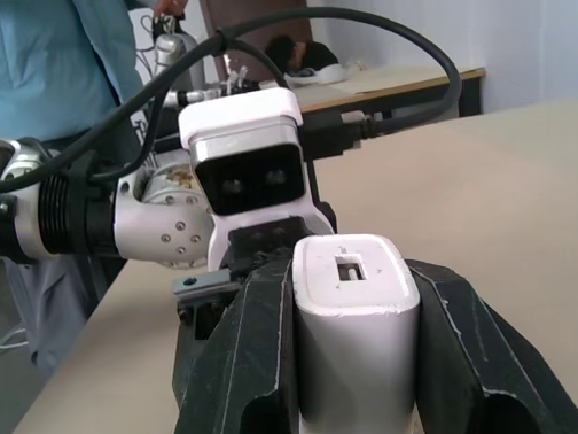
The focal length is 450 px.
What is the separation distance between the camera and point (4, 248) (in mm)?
270

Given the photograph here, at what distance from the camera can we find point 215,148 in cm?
16.4

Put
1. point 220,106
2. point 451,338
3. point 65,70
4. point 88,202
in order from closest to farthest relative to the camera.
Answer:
point 451,338 < point 220,106 < point 88,202 < point 65,70

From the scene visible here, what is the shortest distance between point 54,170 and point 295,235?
0.383ft

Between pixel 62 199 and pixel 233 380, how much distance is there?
238 millimetres

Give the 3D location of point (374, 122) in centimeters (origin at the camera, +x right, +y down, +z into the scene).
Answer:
(3.9, -4.3, 20.7)

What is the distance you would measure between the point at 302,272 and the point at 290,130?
0.093m

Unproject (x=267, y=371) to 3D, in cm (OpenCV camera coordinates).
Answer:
(-0.3, 2.0, 5.9)

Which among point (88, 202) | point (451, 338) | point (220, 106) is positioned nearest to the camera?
point (451, 338)

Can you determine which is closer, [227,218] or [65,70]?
[227,218]

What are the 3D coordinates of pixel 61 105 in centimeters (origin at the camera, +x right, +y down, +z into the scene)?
(-45.7, -22.5, 93.4)

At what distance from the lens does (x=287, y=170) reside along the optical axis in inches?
7.00

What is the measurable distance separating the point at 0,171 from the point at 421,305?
10.87 inches

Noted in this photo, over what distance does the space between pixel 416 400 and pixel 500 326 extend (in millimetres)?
23

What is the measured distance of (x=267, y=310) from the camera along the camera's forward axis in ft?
0.233

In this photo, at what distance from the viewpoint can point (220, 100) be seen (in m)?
0.170

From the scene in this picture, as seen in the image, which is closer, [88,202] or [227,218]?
[227,218]

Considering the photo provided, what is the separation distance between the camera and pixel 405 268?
0.279 feet

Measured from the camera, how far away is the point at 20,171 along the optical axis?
0.268 m

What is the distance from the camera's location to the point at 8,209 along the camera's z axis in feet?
0.842

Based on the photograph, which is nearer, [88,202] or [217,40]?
[217,40]

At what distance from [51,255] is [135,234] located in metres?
0.056

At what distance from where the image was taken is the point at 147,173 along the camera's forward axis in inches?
10.98
